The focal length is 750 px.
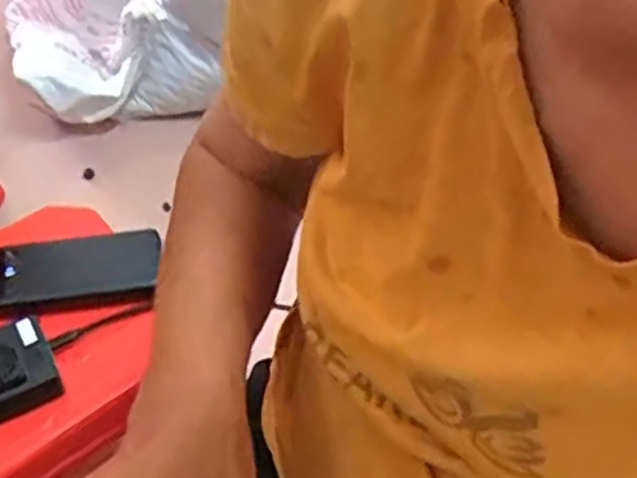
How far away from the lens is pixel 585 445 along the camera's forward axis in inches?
9.99

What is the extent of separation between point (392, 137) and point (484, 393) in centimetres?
9.6

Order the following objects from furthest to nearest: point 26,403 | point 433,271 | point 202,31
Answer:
point 202,31 > point 26,403 > point 433,271

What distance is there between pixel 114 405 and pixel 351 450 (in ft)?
1.210

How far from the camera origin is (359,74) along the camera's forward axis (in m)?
0.264

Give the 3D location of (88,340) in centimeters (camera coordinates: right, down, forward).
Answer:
(-20.5, 9.1, 66.4)

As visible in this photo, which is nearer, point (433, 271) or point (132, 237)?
point (433, 271)

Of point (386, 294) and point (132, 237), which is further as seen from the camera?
point (132, 237)

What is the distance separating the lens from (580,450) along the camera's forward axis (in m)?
0.256

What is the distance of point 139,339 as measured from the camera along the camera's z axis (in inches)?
26.55

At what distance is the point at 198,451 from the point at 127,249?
0.486 m

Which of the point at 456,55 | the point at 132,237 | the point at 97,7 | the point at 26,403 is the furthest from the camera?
the point at 97,7

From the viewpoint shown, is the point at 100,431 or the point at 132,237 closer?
the point at 100,431

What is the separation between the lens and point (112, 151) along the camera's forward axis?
47.40 inches

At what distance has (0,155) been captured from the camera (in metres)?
1.208

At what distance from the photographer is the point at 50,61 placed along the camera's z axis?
117.1cm

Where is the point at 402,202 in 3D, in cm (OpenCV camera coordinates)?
(3.1, -1.3, 27.8)

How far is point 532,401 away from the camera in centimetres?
26.0

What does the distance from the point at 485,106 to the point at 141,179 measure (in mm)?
990

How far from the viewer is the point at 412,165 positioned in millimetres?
273

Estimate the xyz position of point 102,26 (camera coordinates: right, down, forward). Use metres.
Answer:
(-0.398, -0.392, 1.373)

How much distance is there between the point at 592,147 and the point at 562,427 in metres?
0.097

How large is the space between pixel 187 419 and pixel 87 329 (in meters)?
0.431
